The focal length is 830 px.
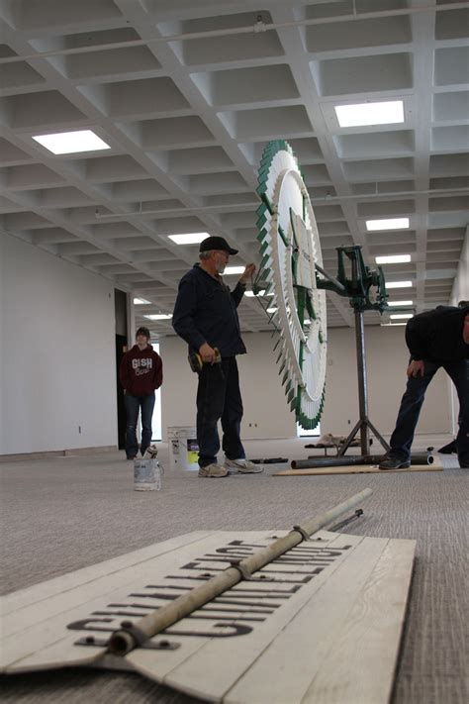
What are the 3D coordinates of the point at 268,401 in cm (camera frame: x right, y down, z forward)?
(100, 144, 2409)

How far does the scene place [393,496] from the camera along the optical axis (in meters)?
3.35

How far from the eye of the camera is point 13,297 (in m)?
11.5

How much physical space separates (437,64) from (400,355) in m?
17.0

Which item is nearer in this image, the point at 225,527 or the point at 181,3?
the point at 225,527

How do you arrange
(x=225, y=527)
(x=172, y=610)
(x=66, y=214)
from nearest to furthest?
(x=172, y=610) → (x=225, y=527) → (x=66, y=214)

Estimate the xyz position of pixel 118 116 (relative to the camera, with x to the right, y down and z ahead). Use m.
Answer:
(-1.07, -2.17, 7.60)

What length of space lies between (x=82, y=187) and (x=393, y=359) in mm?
15357

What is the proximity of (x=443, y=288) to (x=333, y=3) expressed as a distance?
44.5 feet

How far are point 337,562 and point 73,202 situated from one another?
9.41m

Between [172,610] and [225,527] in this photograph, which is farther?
[225,527]

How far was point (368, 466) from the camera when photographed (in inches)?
209

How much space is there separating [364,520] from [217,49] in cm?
496

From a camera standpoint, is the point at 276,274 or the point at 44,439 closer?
the point at 276,274

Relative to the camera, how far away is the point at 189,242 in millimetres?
13062

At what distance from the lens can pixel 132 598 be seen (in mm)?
1390

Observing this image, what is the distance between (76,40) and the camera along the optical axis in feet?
21.0

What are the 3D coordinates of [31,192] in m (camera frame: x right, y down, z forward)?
(-2.58, -2.02, 10.46)

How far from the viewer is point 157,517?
2902 millimetres

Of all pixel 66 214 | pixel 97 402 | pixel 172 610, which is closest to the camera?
pixel 172 610

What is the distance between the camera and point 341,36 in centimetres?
640

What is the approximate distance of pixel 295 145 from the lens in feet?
29.8

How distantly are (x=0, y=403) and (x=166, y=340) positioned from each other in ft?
47.4
